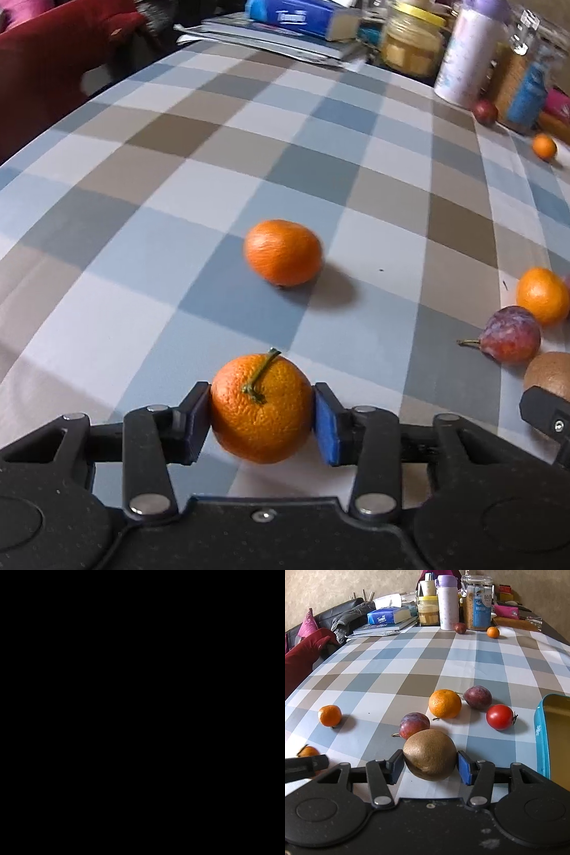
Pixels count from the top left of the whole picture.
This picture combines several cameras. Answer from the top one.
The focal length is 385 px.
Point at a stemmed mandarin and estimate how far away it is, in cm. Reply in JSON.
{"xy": [261, 405], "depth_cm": 12.9}
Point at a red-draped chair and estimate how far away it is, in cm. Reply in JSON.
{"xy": [19, 70], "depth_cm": 30.9}
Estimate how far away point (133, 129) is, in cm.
30.9
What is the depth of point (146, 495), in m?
0.06
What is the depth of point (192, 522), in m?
0.06
